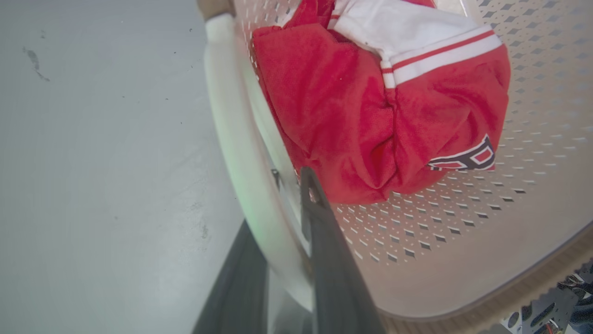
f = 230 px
From the viewpoint, point (102, 37) is farther than the red-and-white jersey near (351, 106) by approximately 8 cm.
Along the camera's viewing axis, point (81, 167) is 30 cm out.
Judging by eye, point (405, 88) is 19 cm from the camera.
